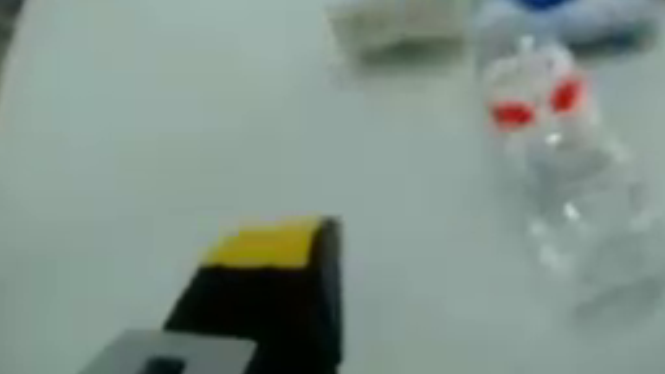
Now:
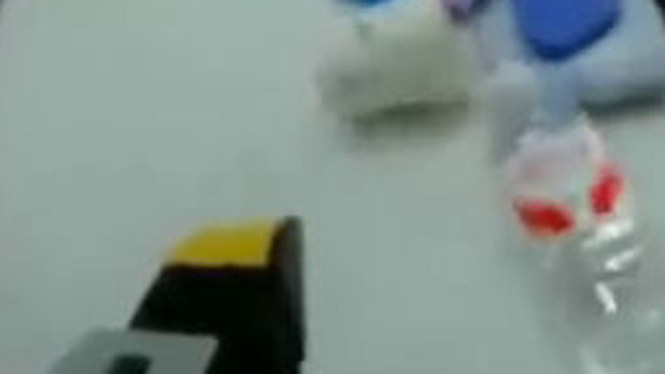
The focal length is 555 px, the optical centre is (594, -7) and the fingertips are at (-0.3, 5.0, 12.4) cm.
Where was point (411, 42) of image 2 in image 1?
out of view
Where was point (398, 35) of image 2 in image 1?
out of view
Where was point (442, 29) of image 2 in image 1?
out of view
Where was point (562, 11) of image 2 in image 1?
out of view
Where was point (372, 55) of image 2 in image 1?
out of view
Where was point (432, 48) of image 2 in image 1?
out of view
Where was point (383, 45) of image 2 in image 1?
out of view
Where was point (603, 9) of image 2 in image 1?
out of view
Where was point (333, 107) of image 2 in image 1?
[344, 46]
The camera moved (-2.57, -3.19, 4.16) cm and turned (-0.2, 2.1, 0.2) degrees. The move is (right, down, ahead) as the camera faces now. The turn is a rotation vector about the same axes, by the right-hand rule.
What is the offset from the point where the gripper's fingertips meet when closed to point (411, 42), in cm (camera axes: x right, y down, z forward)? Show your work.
Match in image 1: out of view, so can't triangulate
Depth ≈ 28.0 cm
Right of the camera ≈ -9.6 cm
Down from the camera ≈ 2.6 cm
From the fingertips = (right, down, depth) − fingertips = (-9.6, 2.6, 28.0) − (-0.3, 5.0, 12.4) = (-9.3, -2.4, 15.6) cm
Between the fingers? no
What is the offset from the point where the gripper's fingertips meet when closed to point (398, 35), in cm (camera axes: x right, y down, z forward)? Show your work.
Match in image 1: out of view, so can't triangulate
Depth ≈ 28.0 cm
Right of the camera ≈ -10.4 cm
Down from the camera ≈ 2.2 cm
From the fingertips = (right, down, depth) − fingertips = (-10.4, 2.2, 28.0) − (-0.3, 5.0, 12.4) = (-10.1, -2.8, 15.6) cm
Between the fingers? no
